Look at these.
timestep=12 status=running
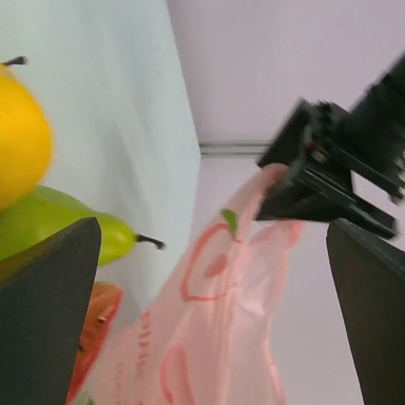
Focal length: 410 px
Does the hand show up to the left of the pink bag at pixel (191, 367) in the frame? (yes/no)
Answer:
No.
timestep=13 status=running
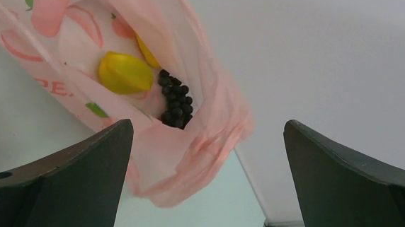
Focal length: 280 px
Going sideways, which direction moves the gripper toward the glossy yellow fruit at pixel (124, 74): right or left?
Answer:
Left.
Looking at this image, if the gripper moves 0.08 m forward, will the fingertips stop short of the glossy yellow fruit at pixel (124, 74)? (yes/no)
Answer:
Yes.
